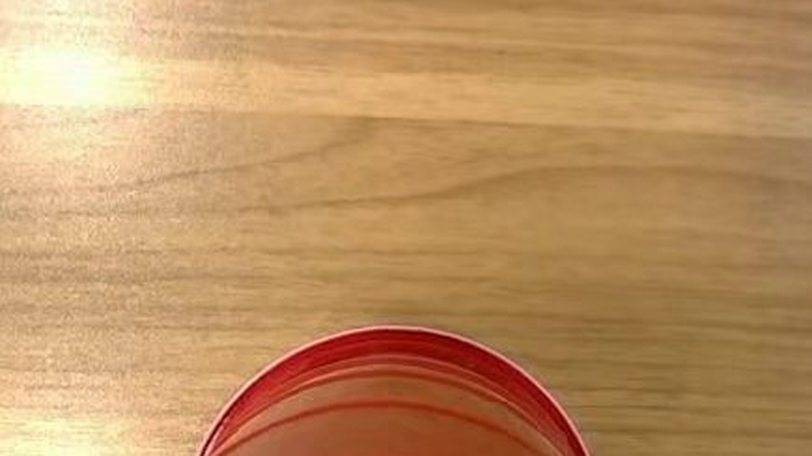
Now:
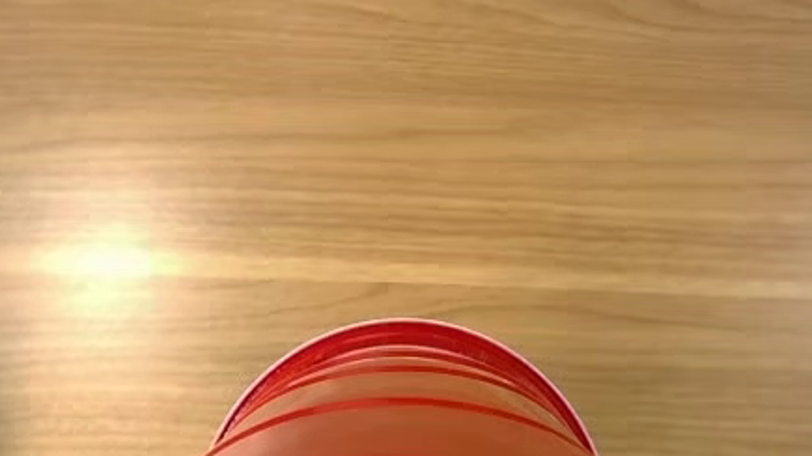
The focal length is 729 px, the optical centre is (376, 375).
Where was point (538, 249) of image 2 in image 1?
[693, 44]
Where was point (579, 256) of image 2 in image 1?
[779, 62]
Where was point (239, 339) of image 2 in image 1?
[79, 237]
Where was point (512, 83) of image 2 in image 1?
out of view
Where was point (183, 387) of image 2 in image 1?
out of view
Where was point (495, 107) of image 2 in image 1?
out of view
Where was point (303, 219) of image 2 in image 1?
out of view
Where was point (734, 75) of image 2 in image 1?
out of view
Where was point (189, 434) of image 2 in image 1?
out of view
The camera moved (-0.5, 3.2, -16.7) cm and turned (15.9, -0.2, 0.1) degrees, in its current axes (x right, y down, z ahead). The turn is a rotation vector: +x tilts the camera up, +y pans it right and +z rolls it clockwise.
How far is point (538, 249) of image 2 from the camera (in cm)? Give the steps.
Same point in image 1: (693, 44)
Lens distortion: small
Corrected for the turn = (693, 44) rotated by (-15.9, 0.2, -0.1) degrees = (670, 265)
Parallax in x = 670 − 538 = 132 px
Pixels from centre = 670 − 376 = 294 px
Depth = (focal length × move right − pixels from centre × move ahead) ÷ parallax = (729 × (-0.5) − 294 × (-16.7)) ÷ 132 = (-364.5 − (-4909.8)) ÷ 132 = 4545.3 ÷ 132 = 34.4 cm
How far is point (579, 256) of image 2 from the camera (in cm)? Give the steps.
Same point in image 1: (779, 62)
Lens distortion: small
Corrected for the turn = (779, 62) rotated by (-15.9, 0.2, -0.1) degrees = (752, 280)
Parallax in x = 752 − 579 = 173 px
Pixels from centre = 752 − 376 = 376 px
Depth = (focal length × move right − pixels from centre × move ahead) ÷ parallax = (729 × (-0.5) − 376 × (-16.7)) ÷ 173 = (-364.5 − (-6279.2)) ÷ 173 = 5914.7 ÷ 173 = 34.2 cm
